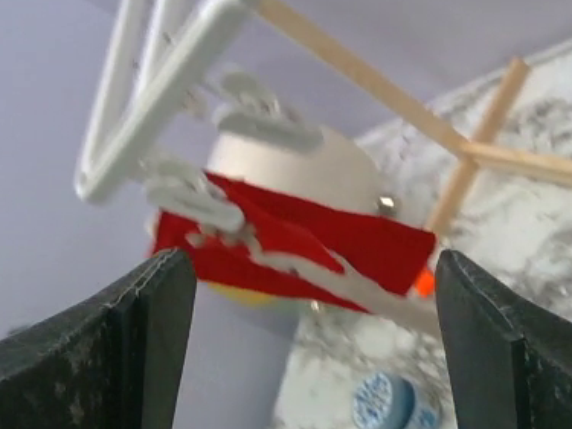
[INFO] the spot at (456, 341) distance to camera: 12cm.
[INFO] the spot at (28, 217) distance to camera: 81cm.
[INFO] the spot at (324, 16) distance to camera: 79cm.
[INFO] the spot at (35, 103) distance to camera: 84cm.
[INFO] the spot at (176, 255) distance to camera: 14cm.
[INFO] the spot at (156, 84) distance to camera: 26cm.
